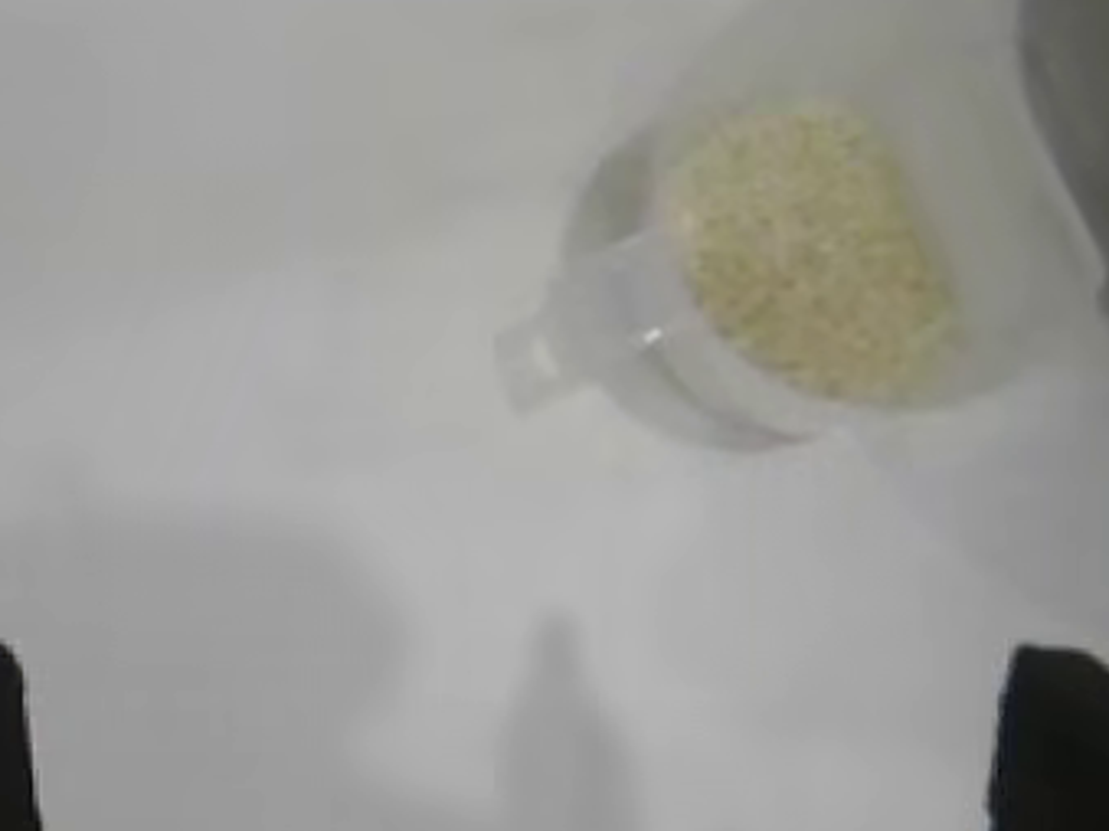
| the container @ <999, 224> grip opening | 0.10 m |
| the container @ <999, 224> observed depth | 0.33 m |
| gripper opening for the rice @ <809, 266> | 0.04 m |
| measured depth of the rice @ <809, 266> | 0.30 m |
